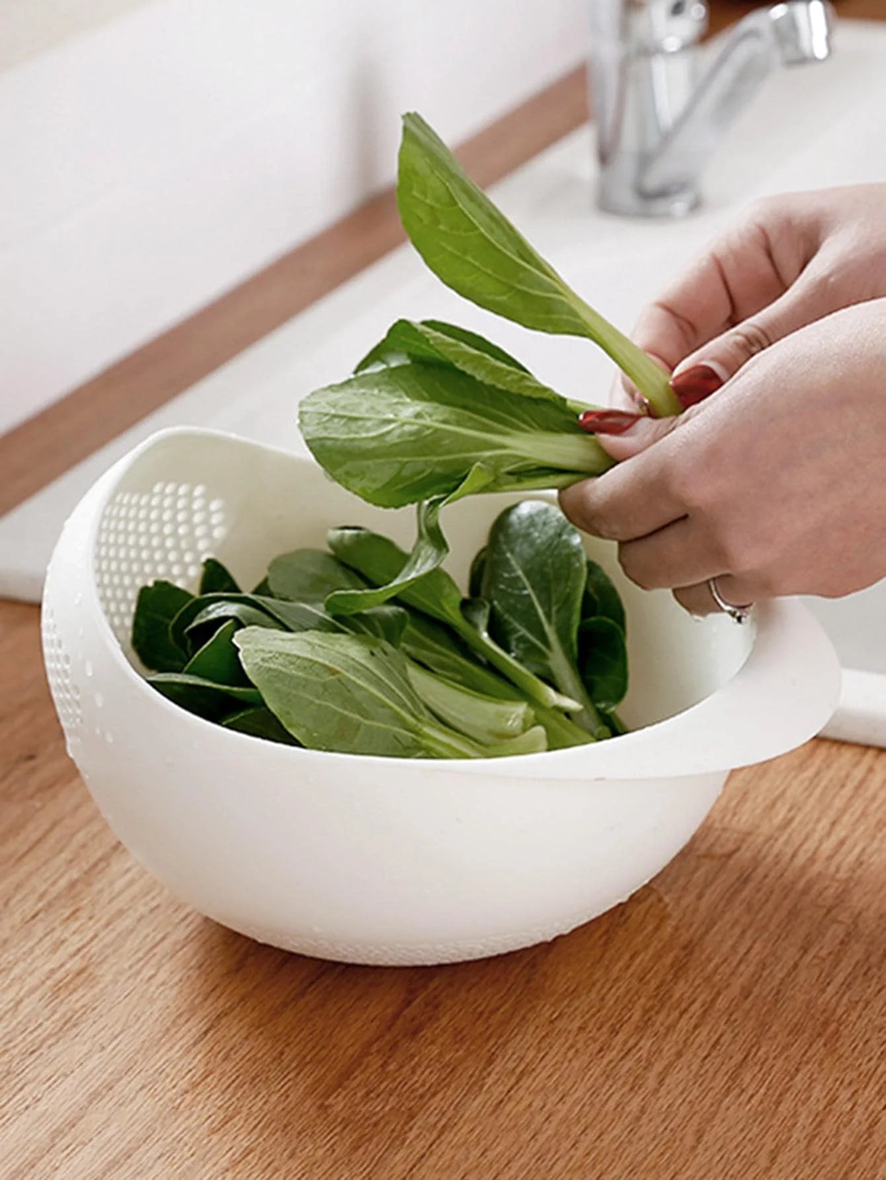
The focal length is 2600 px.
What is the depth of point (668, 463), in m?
0.835
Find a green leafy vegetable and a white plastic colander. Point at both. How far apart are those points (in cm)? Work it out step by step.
Green leafy vegetable: pixel (442, 437), depth ≈ 85.0 cm
White plastic colander: pixel (392, 812), depth ≈ 77.9 cm
Difference across the image ≈ 11.7 cm
Depth difference = 85.0 - 77.9 = 7.1 cm
Total distance = sqrt(difference across the image^2 + depth difference^2) = sqrt(11.7^2 + 7.1^2) = 13.7 cm
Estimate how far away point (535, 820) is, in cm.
78.9
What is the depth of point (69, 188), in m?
1.228
